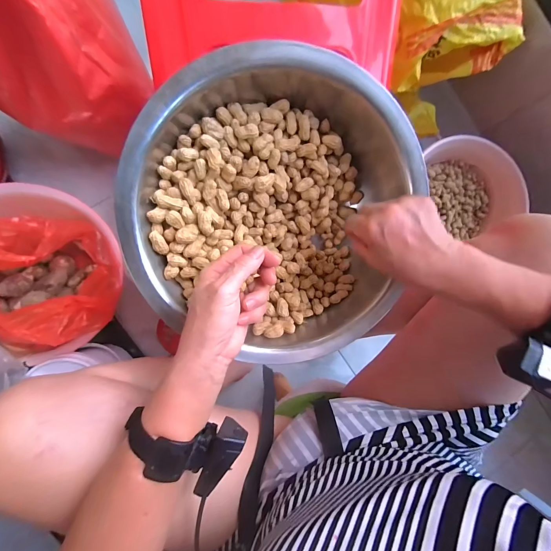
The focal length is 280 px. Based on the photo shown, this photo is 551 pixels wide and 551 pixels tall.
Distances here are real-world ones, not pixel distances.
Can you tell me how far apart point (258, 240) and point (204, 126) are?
0.486ft

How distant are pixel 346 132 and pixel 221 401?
606 mm

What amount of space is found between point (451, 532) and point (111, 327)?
643mm

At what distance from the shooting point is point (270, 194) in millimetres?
364

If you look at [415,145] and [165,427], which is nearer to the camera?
[165,427]

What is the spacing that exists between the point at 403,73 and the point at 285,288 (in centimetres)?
46.2

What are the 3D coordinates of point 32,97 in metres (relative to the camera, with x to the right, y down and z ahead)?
(-0.383, -0.281, 0.442)

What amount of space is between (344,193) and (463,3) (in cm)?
37.4

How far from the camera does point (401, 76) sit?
1.699ft

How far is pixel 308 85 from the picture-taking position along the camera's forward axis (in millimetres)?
350

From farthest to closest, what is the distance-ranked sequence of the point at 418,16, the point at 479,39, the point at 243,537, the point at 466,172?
the point at 466,172, the point at 479,39, the point at 418,16, the point at 243,537

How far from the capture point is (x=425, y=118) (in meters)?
0.693

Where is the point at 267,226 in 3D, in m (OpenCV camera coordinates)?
(-0.010, -0.066, 0.379)

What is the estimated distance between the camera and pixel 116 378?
0.339 meters

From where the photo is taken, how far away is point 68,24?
380mm

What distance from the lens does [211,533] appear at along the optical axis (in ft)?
1.075

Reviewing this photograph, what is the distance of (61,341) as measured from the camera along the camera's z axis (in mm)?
443

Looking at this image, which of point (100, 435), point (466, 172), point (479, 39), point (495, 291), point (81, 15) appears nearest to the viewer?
point (495, 291)

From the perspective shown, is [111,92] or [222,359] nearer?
[222,359]

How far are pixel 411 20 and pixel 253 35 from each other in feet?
0.919

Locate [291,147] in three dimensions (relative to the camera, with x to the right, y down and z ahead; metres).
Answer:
(0.019, -0.156, 0.344)

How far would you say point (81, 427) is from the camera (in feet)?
0.926
